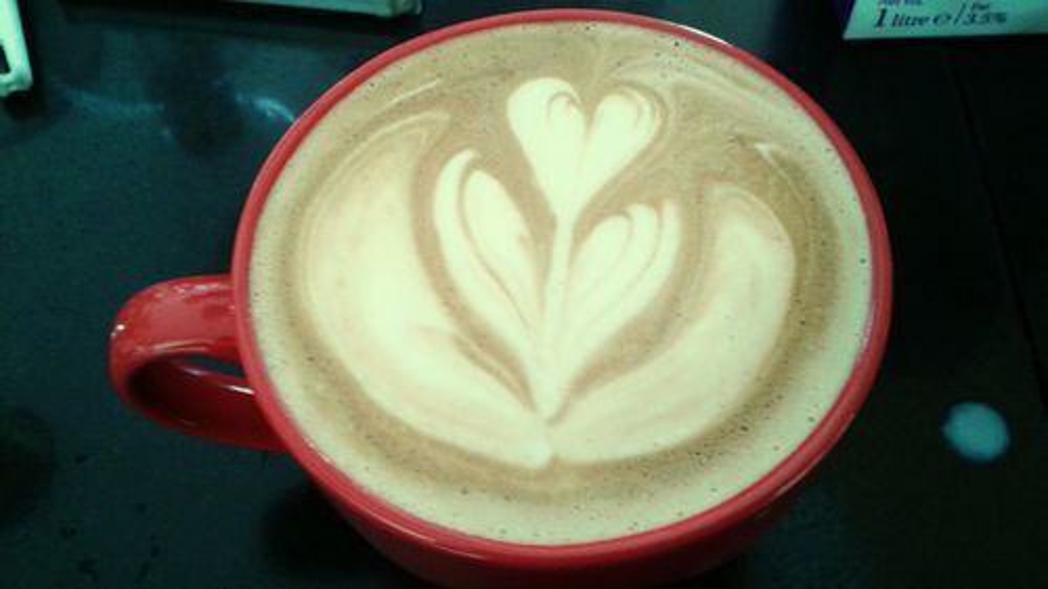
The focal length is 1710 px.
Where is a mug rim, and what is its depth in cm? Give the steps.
Location: (617, 543)
Endpoints: (239, 304), (881, 348)
Apparent size = √((881 − 239)² + (348 − 304)²) = 644 px
Actual size ≈ 10.2 cm
Depth = focal length × actual size / apparent size = 1710 × 10.2 / 644 = 27.1 cm
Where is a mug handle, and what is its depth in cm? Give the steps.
Location: (181, 363)
Endpoints: (141, 292), (246, 447)
Apparent size = √((246 − 141)² + (447 − 292)²) = 187 px
Actual size ≈ 3.2 cm
Depth = focal length × actual size / apparent size = 1710 × 3.2 / 187 = 29.3 cm
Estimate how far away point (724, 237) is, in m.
0.305
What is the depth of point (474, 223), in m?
0.311
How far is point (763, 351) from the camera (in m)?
0.289
